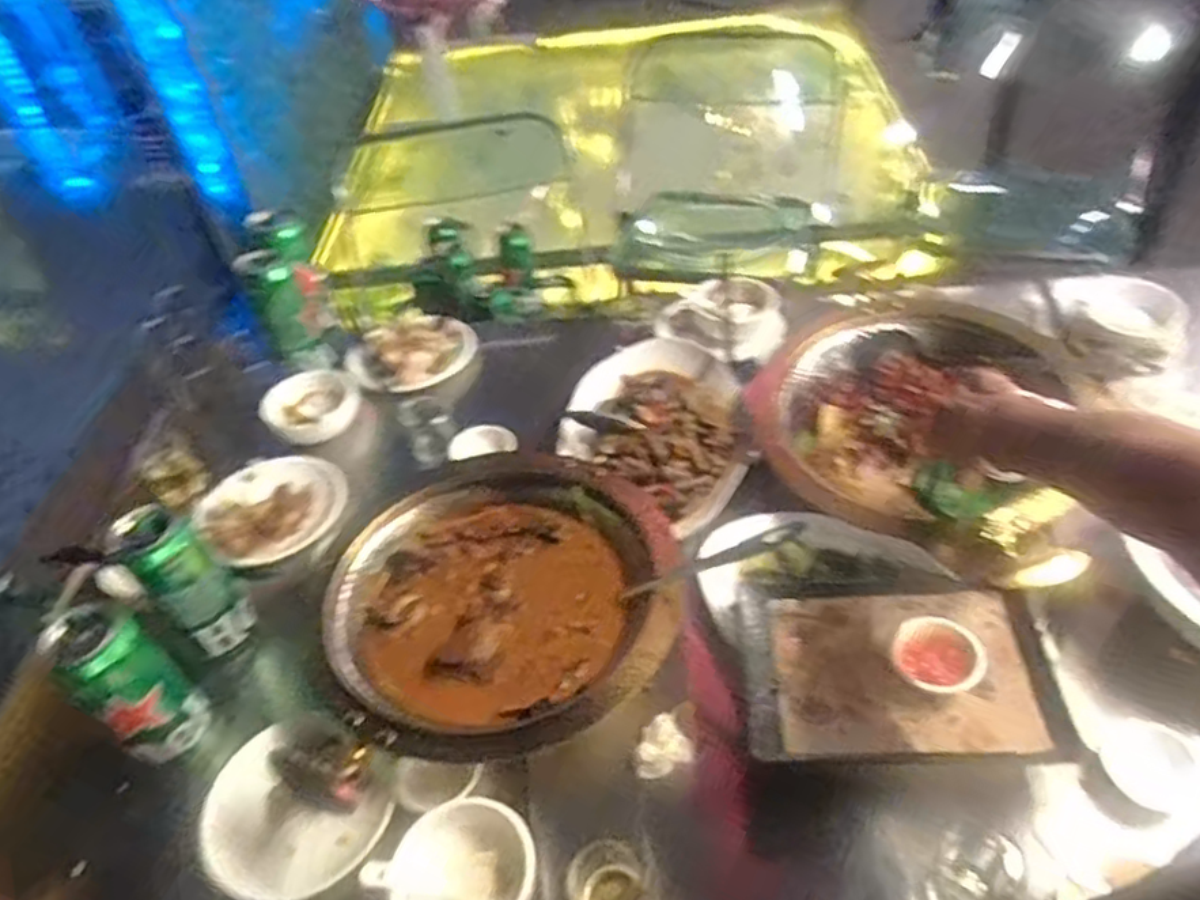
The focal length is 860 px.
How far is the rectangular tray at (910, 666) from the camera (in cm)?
72.5
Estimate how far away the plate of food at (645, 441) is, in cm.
100.2
